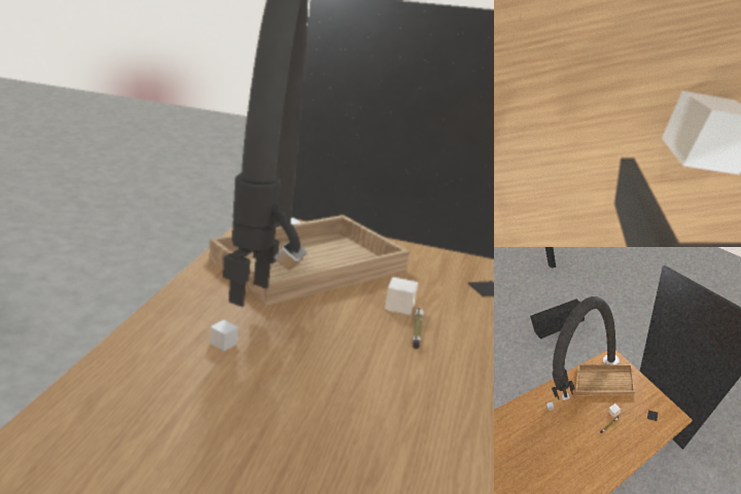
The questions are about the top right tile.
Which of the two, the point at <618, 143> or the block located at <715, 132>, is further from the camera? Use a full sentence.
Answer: Of the two, the point at <618, 143> and the block located at <715, 132>, the farther is the point at <618, 143>.
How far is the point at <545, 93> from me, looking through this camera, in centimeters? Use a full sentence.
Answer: The point at <545, 93> appears at a camera distance of 11.2 cm.
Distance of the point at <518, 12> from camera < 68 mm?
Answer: No
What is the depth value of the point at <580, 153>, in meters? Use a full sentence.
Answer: The point at <580, 153> is at a depth of 0.130 m.
